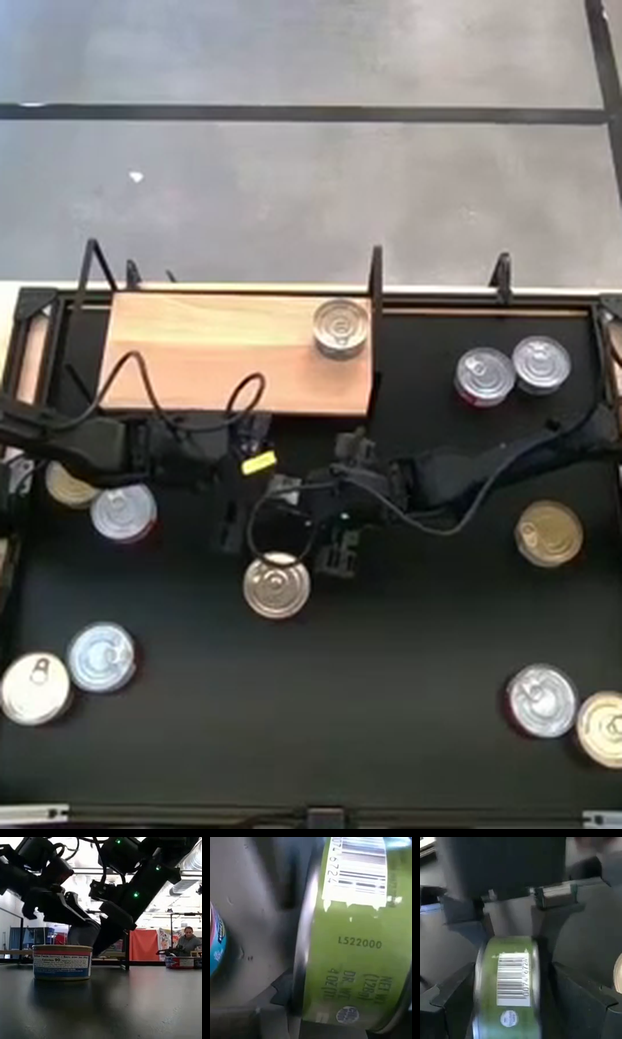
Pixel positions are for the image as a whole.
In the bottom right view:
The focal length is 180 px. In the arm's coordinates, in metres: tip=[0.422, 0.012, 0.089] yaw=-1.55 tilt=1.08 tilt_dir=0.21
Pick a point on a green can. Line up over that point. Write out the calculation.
Green can: pixel (508, 983)
Where the gripper would land: (515, 971)
Gap right in the picture ≈ 0.000 m
Gap up in the picture ≈ -0.013 m
Picture right, in the arm's axes = (cos(yaw), sin(yaw)) = (cos(-1.55), sin(-1.55)) = (0.021, -1.000)
Picture up, in the arm's axes = (-sin(yaw), cos(yaw)) = (1.000, 0.021)
Move = gap right * picture right + gap up * picture up = 0.000 * (0.021, -1.000) + (-0.013) * (1.000, 0.021) = (-0.013, 0.000) m
Target = tip + move = (0.422, 0.012) + (-0.013, 0.000) = (0.409, 0.012) m
Length of the move = sqrt((-0.013)^2 + 0.000^2) = 0.013 m
Lined up to begin with (within 0.02 m)? 0.013 < 0.02, so yes
